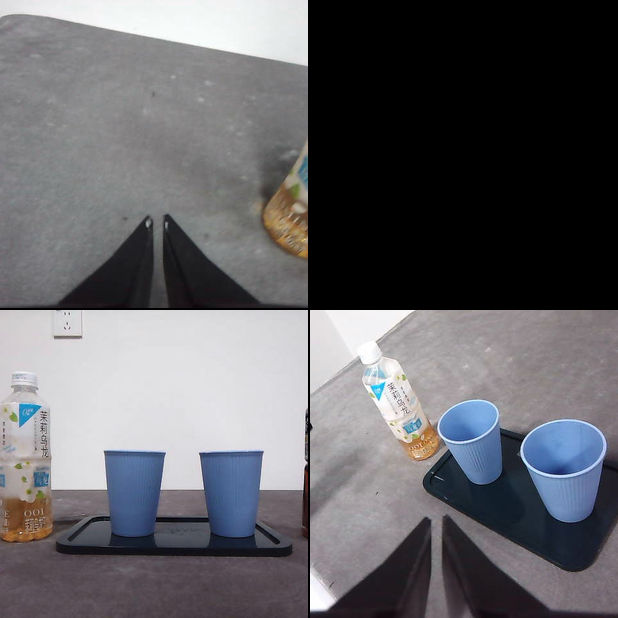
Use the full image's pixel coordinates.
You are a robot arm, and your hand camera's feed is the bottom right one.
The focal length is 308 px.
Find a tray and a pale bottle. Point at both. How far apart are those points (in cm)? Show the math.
Tray: at (513, 519), depth ~ 40.2 cm
Pale bottle: at (397, 405), depth ~ 44.5 cm
Difference across the image ~ 22.0 cm
Depth difference = 44.5 - 40.2 = 4.3 cm
Straight-line distance = sqrt(difference across the image**2 + depth difference**2) = sqrt(22.0**2 + 4.3**2) = 22.4 cm
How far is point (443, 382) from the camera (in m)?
0.677
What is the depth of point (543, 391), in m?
0.551
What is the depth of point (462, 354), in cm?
72.5
